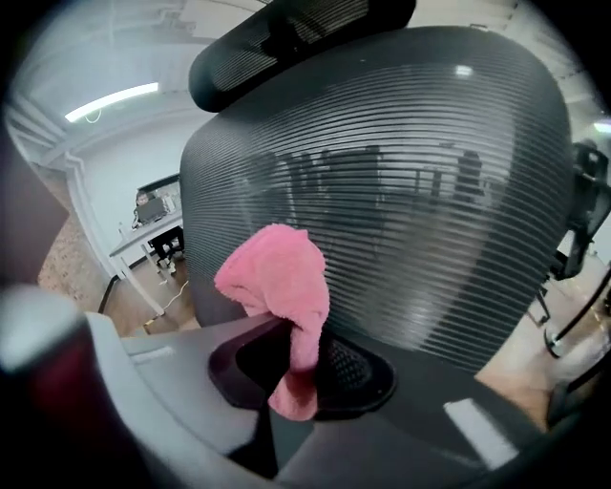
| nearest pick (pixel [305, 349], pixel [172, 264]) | pixel [305, 349] |
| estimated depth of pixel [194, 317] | 0.960 m |
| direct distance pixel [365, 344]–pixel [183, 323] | 1.501 m |
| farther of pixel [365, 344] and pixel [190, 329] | pixel [190, 329] |
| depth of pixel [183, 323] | 0.905 m |
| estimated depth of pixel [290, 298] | 0.078 m |
